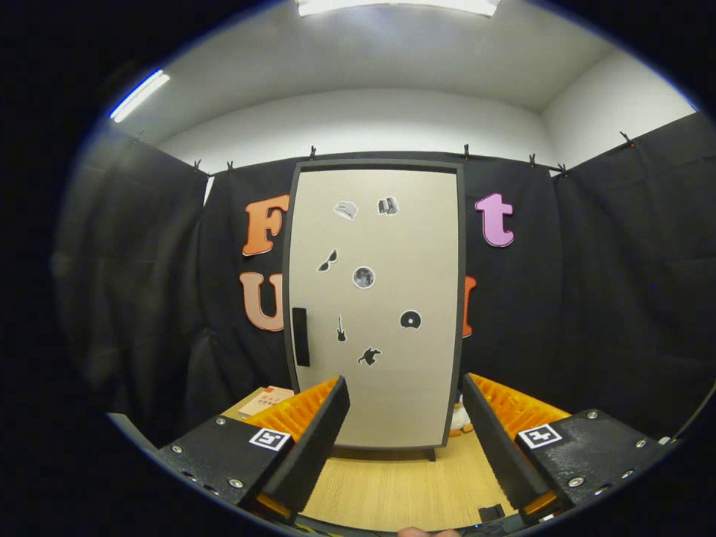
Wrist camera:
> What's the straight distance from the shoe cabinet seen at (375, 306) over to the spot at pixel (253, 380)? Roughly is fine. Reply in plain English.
Going straight from the shoe cabinet seen at (375, 306) to the spot at pixel (253, 380) covers 4 ft.
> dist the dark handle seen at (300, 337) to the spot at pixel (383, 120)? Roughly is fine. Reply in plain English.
The 3D distance between the dark handle seen at (300, 337) and the spot at pixel (383, 120) comes to 6 ft.
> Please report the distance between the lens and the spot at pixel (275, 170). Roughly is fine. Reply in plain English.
The estimated depth of the spot at pixel (275, 170) from the camera is 4 ft.
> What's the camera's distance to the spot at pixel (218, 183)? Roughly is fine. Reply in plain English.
The spot at pixel (218, 183) sits 5 ft from the camera.
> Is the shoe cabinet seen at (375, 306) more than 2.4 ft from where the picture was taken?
no
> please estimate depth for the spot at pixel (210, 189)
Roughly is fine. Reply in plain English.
The spot at pixel (210, 189) appears at a camera distance of 5 ft.
